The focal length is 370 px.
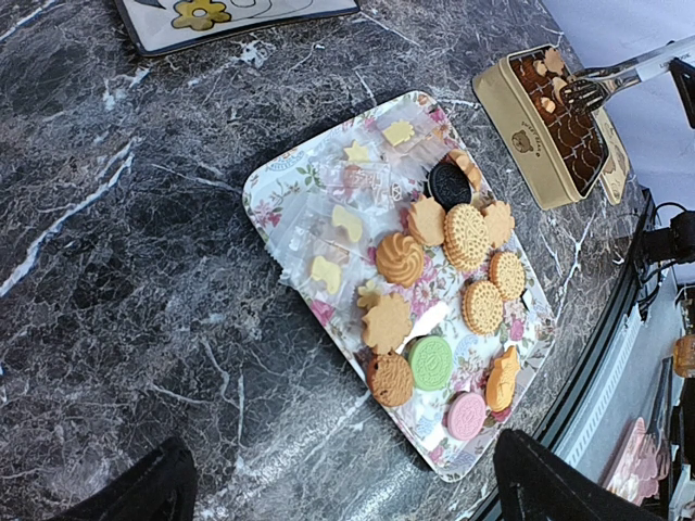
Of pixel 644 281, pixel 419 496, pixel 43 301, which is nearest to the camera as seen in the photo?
pixel 43 301

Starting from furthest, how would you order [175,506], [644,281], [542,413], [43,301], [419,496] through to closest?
1. [644,281]
2. [542,413]
3. [419,496]
4. [43,301]
5. [175,506]

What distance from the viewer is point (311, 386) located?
0.244 m

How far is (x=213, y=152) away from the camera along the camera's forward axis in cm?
23.7

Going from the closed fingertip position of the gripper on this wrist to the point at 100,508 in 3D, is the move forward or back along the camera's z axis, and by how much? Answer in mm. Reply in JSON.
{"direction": "back", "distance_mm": 40}

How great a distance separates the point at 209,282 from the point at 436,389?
18.8 cm

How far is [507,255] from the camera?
1.088ft

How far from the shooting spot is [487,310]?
1.010ft

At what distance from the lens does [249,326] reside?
9.14 inches

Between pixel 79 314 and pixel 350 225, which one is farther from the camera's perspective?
pixel 350 225

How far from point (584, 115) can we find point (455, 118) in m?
0.230

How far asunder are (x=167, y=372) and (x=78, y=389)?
0.059m

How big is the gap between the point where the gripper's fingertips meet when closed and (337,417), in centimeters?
16.6

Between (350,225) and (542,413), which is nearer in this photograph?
(350,225)

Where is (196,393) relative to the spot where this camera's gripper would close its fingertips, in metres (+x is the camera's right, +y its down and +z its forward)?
(-0.091, 0.027, 0.118)

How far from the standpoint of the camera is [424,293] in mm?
292

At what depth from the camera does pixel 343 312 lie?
256mm

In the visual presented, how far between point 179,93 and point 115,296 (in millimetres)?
146

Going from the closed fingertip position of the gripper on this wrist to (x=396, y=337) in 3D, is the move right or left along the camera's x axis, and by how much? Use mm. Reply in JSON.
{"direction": "right", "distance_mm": 39}

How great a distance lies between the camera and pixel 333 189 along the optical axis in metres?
0.265

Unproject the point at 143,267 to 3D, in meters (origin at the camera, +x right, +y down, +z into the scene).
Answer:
(-0.119, 0.003, 0.208)

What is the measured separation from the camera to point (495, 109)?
362mm

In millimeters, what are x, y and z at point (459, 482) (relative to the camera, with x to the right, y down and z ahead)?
(111, 202, 288)

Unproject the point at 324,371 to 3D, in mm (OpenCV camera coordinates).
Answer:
(-10, 76, 250)

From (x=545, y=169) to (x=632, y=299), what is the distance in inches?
14.34

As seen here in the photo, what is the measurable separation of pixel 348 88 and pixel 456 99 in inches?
5.34

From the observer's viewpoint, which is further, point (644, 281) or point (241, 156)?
point (644, 281)
